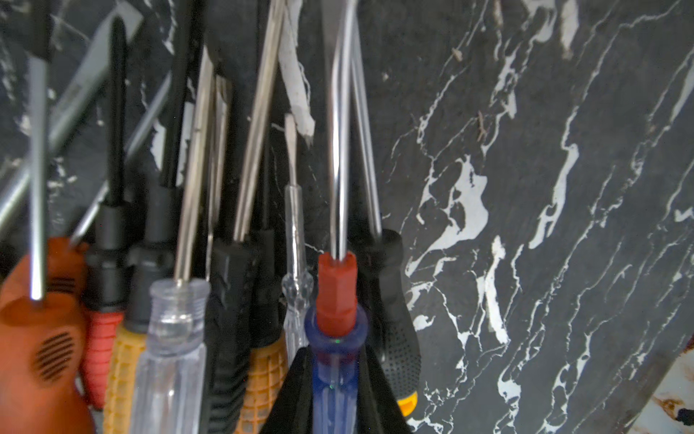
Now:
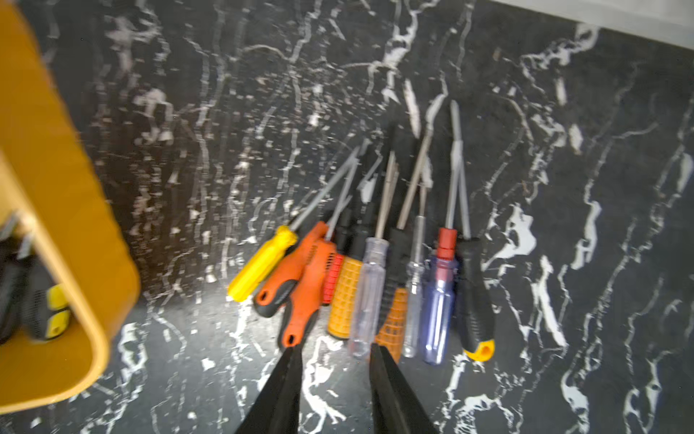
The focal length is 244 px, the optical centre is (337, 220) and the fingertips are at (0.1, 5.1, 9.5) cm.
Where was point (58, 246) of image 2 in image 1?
out of view
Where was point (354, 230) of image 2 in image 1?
[129, 258]
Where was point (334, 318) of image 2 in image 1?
out of view
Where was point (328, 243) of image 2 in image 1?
[33, 320]
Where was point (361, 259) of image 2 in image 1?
[144, 336]
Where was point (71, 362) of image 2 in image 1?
out of view
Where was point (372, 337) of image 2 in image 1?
out of view
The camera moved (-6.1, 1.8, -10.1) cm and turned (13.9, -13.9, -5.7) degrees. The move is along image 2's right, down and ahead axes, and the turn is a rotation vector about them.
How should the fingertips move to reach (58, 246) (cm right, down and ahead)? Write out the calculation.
In image 1: out of view, so can't triangulate
Depth by eye ≈ 12.5 cm
Right of the camera ≈ -14.4 cm
Down from the camera ≈ 1.2 cm
From the fingertips = (right, down, depth) - fingertips = (-14.4, 1.2, 12.5) - (0.1, 5.1, 9.5) = (-14.5, -3.9, 3.0) cm
If I closed now, would that point be between the fingertips? no
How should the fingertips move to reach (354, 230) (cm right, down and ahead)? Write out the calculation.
In image 1: (129, 258)
Lens distortion: small
With the camera's turn undone = (129, 258) rotated by (-13.9, 13.9, 5.7) degrees = (202, 294)
Shift in x = 202 - 354 = -152 px
Pixels from centre = 202 - 337 = -135 px
Depth = (focal length * move right - pixels from centre * move ahead) / shift = (244 * (-6.1) - (-135) * (-10.1)) / (-152) = (-1488.4 - 1363.5) / (-152) = -2851.9 / (-152) = 18.8 cm
Right of the camera = (x - centre x) * depth / focal length = (354 - 337) * 18.8 / 244 = 1.3 cm
Down from the camera = (y - centre y) * depth / focal length = (230 - 220) * 18.8 / 244 = 0.8 cm
From the fingertips = (right, down, depth) - fingertips = (1.3, 0.8, 18.8) - (0.1, 5.1, 9.5) = (1.2, -4.3, 9.3) cm
If I closed now, would that point be between the fingertips? no
